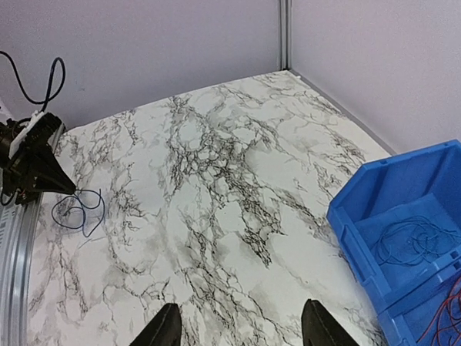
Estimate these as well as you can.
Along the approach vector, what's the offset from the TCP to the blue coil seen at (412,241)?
19.4cm ahead.
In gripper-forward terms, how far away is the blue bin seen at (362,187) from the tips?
The blue bin seen at (362,187) is 21.0cm ahead.
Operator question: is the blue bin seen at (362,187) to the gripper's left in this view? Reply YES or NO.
NO
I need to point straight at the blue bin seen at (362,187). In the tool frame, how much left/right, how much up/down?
Move the gripper 15.2cm right and 5.3cm down.
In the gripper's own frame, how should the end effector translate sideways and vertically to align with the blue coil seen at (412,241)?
Go 25.4cm right and 13.5cm down.
